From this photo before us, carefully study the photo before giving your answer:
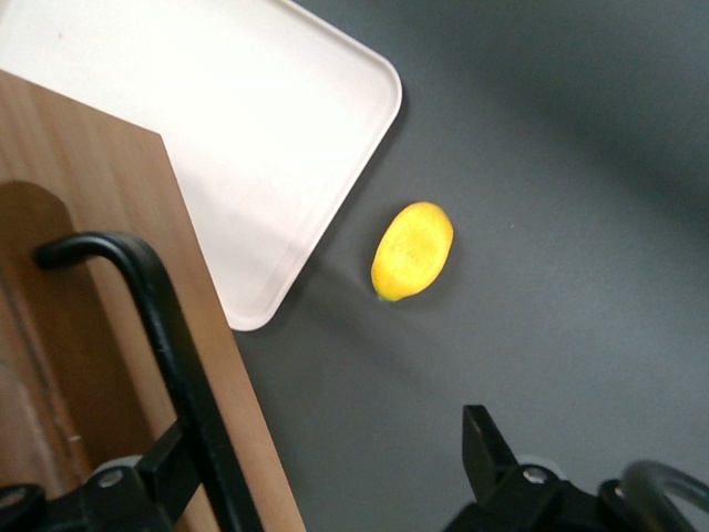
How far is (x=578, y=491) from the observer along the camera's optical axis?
0.324 ft

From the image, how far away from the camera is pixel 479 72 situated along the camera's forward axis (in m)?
0.351

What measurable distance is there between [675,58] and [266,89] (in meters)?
0.332

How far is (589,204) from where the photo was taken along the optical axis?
0.352 meters

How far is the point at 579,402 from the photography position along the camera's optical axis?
37.0 centimetres

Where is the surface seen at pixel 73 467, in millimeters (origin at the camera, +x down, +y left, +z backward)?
(56, 80, -118)

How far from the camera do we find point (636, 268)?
352 millimetres

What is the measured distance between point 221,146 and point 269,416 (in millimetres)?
256

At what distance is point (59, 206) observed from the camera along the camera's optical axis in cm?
14.5

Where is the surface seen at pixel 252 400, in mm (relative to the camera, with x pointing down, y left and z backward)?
(66, 53, -211)

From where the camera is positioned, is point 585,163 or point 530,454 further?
point 530,454

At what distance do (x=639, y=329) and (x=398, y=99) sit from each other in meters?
0.282

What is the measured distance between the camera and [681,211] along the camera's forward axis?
0.343 m

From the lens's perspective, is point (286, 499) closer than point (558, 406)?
Yes

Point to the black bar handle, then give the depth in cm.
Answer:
[178, 345], 12.0 cm

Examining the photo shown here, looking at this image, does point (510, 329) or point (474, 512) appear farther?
point (510, 329)

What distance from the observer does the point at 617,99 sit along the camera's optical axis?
0.340 meters

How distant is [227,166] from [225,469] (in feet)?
1.027
